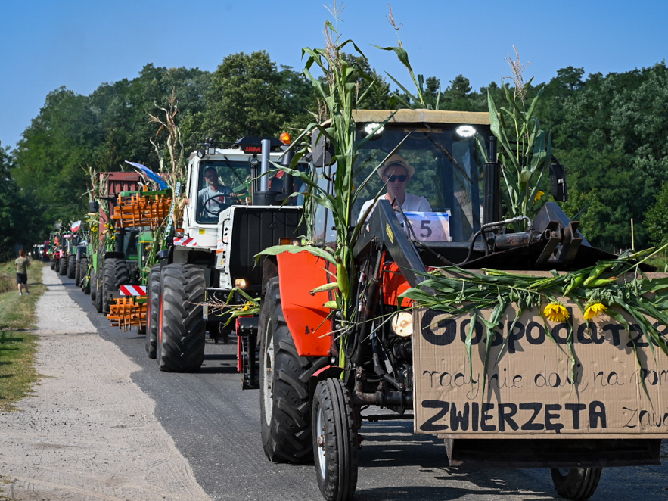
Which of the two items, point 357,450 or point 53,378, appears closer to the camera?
point 357,450

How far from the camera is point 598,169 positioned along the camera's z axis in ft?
200

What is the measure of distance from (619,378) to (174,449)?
4375 millimetres

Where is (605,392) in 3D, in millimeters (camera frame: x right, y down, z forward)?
(1492, 779, 5109)

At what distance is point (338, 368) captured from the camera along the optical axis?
6.56 m

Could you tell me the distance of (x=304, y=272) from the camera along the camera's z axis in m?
6.88

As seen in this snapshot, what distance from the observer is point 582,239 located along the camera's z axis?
5533mm

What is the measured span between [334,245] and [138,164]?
12.4m

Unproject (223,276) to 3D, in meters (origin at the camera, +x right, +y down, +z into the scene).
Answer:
(-1.53, 0.36, 12.99)

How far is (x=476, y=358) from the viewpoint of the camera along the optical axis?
16.6 ft

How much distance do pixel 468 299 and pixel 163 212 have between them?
12.9 m

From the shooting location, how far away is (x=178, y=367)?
13.1m

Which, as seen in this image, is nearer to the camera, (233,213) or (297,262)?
(297,262)

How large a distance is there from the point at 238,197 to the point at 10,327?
8.84 metres

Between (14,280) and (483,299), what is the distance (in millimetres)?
41442

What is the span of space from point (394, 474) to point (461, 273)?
2573mm

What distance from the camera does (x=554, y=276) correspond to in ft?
17.0

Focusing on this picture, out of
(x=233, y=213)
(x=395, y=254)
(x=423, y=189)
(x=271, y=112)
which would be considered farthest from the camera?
(x=271, y=112)

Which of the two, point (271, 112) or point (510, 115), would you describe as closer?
point (510, 115)

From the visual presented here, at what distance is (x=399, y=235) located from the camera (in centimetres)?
554

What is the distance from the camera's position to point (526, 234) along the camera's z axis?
18.0 ft

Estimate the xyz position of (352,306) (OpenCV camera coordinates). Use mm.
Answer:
(128, 377, 6335)

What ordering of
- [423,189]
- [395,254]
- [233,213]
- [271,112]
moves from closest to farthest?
[395,254], [423,189], [233,213], [271,112]
